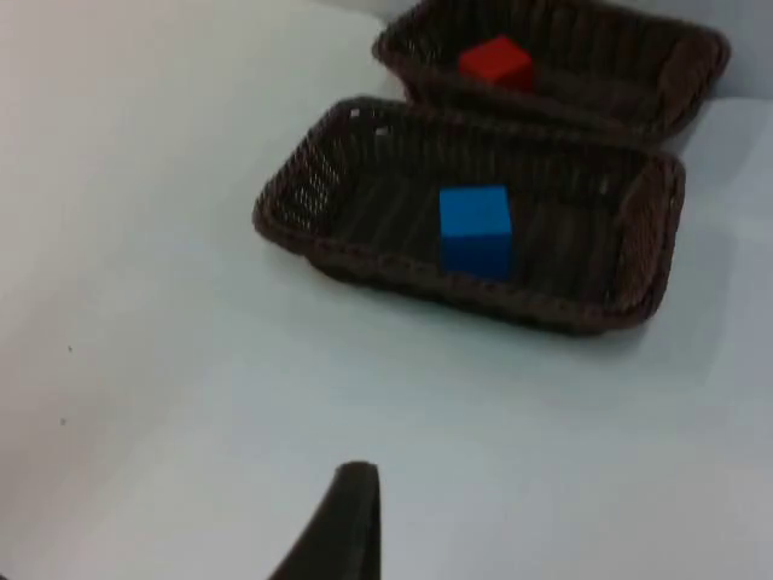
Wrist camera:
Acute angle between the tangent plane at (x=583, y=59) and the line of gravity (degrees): 18
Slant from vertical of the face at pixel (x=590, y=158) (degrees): 17
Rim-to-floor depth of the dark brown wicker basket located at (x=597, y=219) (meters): 0.050
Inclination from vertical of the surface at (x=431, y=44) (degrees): 23
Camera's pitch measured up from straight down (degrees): 44
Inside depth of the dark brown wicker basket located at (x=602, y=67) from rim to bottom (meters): 0.055
